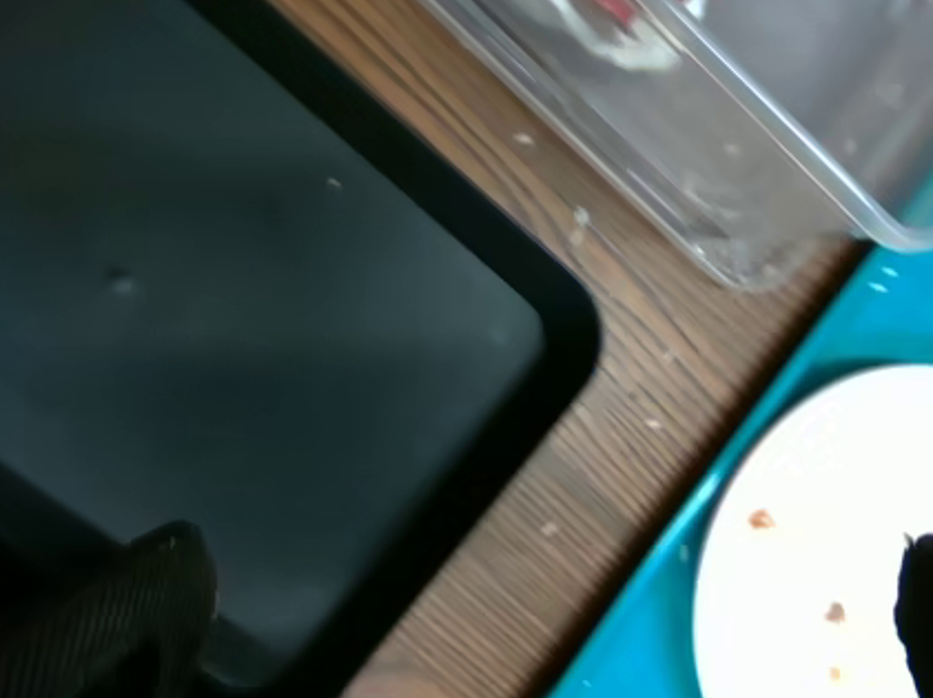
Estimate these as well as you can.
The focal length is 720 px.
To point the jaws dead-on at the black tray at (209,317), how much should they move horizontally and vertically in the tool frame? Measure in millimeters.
To center the black tray at (209,317) on the tool axis, the gripper moves 116 millimeters to the left and 36 millimeters down.
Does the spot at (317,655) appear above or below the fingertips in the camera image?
The spot at (317,655) appears below the fingertips in the camera image.
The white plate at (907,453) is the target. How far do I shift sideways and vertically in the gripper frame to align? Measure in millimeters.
It's 148 millimeters to the right and 116 millimeters down.
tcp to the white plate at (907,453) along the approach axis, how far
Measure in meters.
It's 0.175 meters.
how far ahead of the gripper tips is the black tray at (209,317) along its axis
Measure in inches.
Close to 5.6 inches.
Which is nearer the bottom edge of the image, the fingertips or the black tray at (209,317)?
The fingertips are closer to the bottom edge than the black tray at (209,317).
